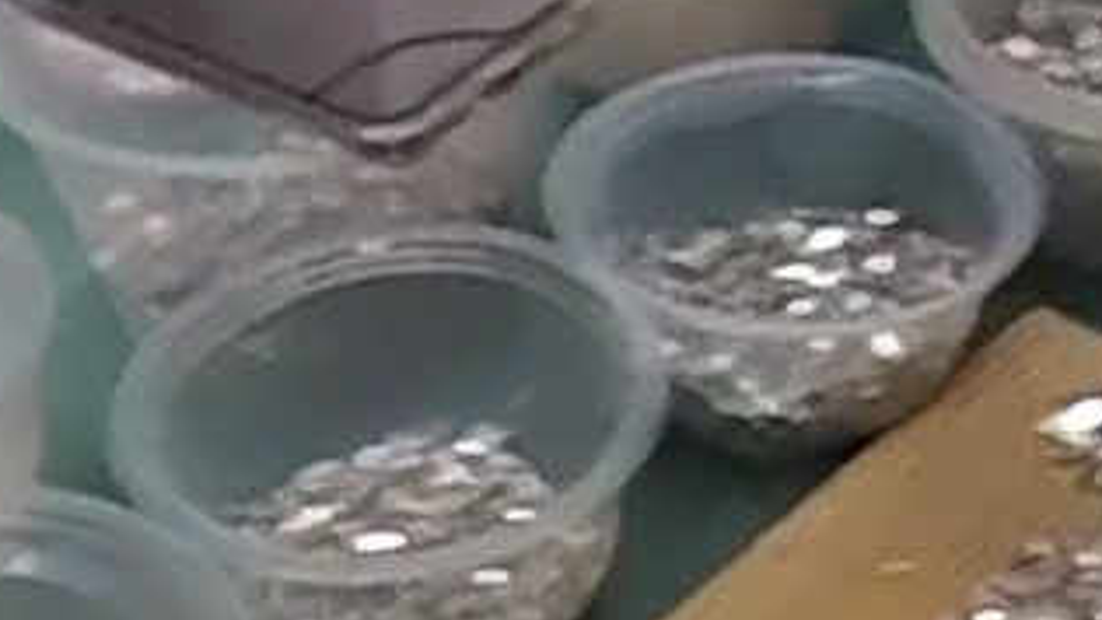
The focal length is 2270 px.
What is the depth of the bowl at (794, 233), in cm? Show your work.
Edges: (542, 211), (1046, 211)
True span: about 12.5 cm
Span in the image = 1046 - 542 = 504 px
Distance = focal length * true span / span in the image = 2270 * 12.5 / 504 = 56.3 cm
